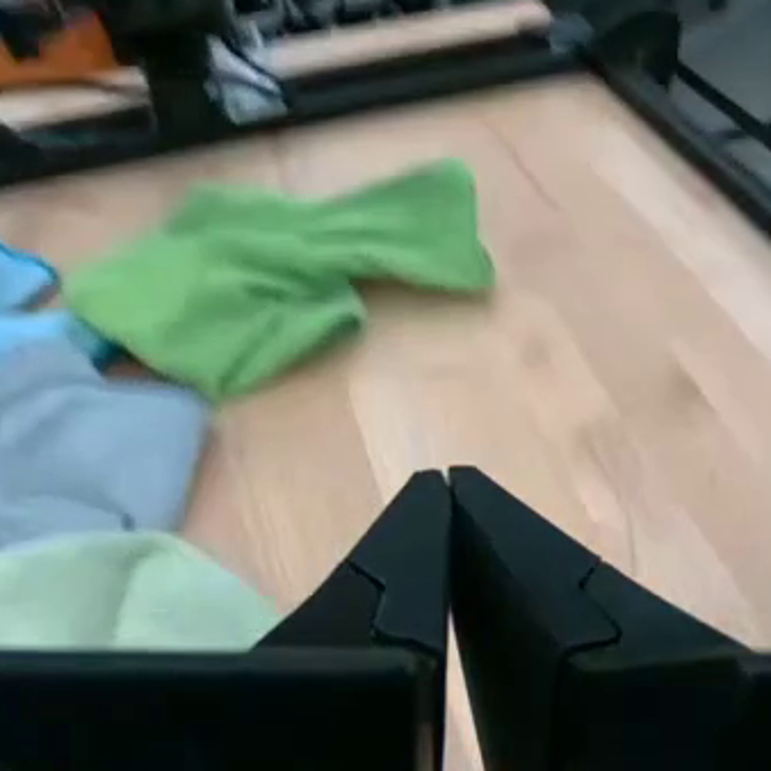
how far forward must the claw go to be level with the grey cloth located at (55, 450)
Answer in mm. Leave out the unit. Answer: 241
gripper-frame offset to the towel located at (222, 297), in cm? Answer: 10.0 left, 5.9 down, 33.8 forward
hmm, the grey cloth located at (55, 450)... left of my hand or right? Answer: left
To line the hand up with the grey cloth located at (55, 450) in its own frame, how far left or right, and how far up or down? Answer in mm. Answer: 170 left, 113 down
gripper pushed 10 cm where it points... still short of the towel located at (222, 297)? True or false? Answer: true
